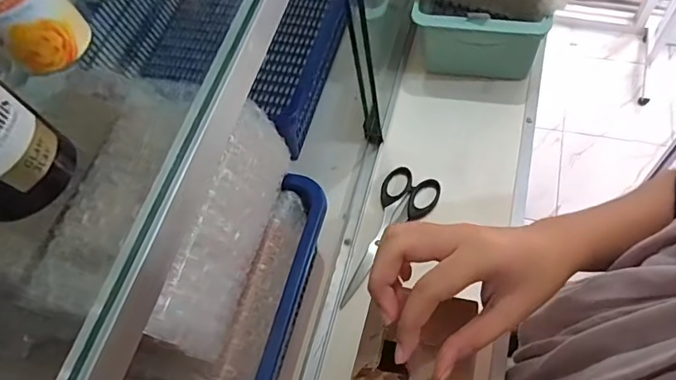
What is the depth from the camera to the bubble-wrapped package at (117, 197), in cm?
31.8
